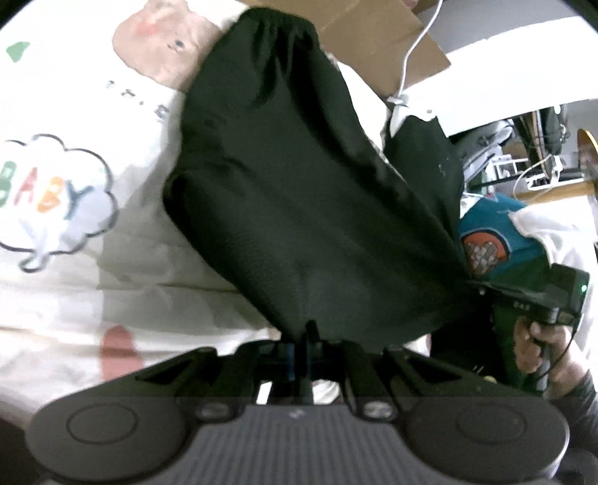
> Does the camera see the spot at (79, 243) from a shorter distance than the spot at (478, 139)?
Yep.
> Which sits closer to the camera, the spot at (108, 349) or the spot at (477, 99), in this frame? Reply in plain English.
The closer one is the spot at (108, 349).
> What's the depth to the cream printed quilt near (75, 261)? Reply in plain English.
0.187 metres or so.
> How far off is the spot at (469, 131) from whoever took this picture? Reply in plain English.
The spot at (469, 131) sits about 0.600 metres away.
> Quick one: depth of the spot at (95, 203)? Reply in plain English.
Looks like 0.203 metres.
> depth from camera for the spot at (138, 78)
Reply in plain English.
The spot at (138, 78) sits about 0.228 metres away.
